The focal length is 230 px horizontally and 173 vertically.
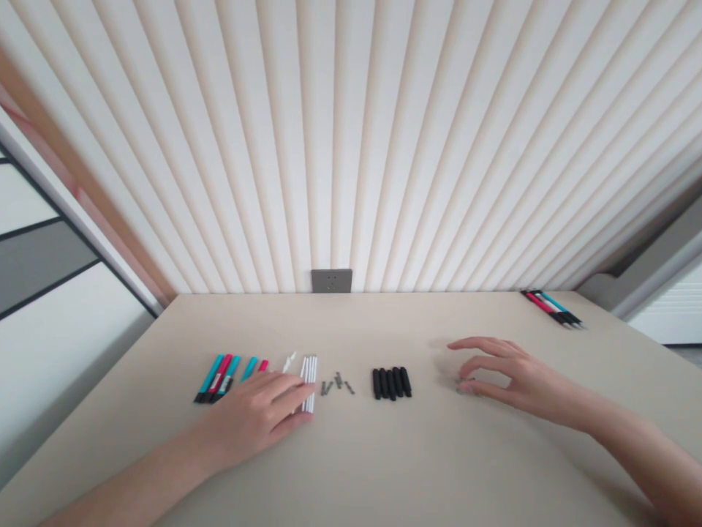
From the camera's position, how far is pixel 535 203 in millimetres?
431

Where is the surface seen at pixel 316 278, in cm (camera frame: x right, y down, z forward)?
(-7.8, 4.3, 50.3)

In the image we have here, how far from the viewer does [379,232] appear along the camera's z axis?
1095mm

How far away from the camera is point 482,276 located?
57.2 cm

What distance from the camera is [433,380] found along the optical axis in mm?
364

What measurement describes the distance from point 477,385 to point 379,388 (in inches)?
4.95

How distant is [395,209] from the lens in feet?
3.380

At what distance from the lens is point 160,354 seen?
1.159 ft

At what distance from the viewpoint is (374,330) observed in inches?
17.42

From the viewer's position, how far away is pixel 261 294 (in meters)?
0.524

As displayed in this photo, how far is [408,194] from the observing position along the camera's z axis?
986 mm

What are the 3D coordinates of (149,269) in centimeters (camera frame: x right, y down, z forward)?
(-42.0, 1.8, 44.2)

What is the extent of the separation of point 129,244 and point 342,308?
0.444 metres

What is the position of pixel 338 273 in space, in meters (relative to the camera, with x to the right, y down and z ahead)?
(-0.029, 0.028, 0.498)
